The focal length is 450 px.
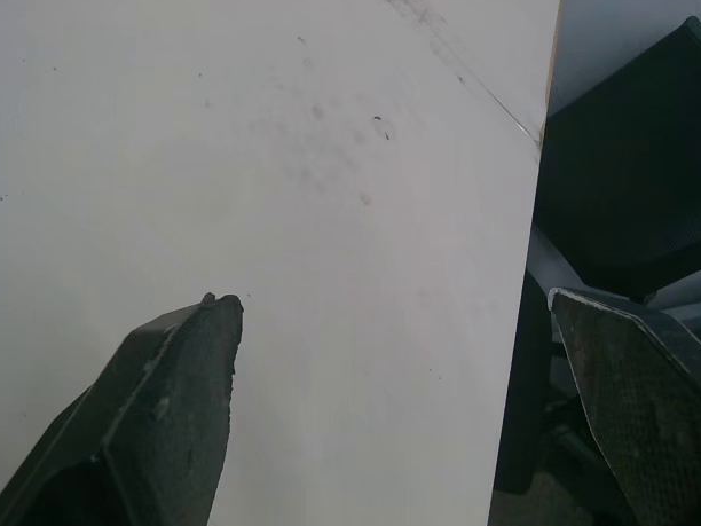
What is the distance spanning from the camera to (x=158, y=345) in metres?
0.069

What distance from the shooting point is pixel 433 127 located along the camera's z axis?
0.302m

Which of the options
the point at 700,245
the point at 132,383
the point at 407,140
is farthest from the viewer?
the point at 700,245

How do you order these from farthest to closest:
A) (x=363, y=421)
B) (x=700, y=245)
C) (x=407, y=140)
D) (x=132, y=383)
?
(x=700, y=245) → (x=407, y=140) → (x=363, y=421) → (x=132, y=383)

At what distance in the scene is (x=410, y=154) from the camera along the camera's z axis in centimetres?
27.4

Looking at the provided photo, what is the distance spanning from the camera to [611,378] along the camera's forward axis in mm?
77

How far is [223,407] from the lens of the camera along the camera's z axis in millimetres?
87

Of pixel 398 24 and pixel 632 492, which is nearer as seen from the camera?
pixel 632 492

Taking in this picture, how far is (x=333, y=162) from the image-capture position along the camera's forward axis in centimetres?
23.1

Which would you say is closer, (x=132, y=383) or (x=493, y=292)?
(x=132, y=383)

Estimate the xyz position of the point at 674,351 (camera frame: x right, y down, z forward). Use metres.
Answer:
(0.047, 0.013, 0.064)

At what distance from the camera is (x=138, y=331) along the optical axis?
0.074 metres

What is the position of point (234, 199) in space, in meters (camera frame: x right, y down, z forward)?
(-0.047, -0.025, 0.185)

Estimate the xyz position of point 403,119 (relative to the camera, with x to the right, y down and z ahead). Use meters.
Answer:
(0.033, -0.089, 0.283)

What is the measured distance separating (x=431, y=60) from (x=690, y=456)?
32.2 cm

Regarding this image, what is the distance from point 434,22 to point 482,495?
33.1 cm

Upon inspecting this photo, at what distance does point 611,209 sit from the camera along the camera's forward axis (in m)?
0.808

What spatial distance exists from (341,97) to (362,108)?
0.047ft

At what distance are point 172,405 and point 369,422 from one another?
0.131 metres

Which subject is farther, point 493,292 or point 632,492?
point 493,292

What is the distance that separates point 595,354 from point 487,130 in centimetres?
29.5

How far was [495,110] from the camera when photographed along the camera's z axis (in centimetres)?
36.7

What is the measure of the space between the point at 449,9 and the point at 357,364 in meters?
0.325
